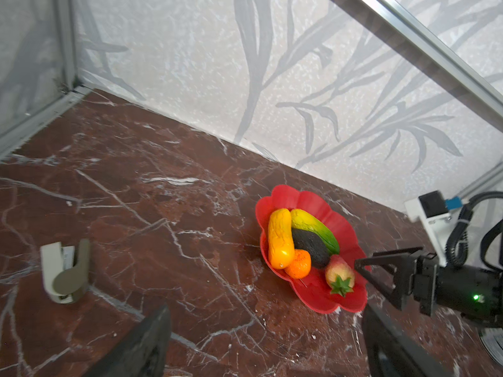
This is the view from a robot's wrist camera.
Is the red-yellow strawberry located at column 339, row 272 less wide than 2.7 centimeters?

no

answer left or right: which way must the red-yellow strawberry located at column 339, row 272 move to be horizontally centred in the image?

left

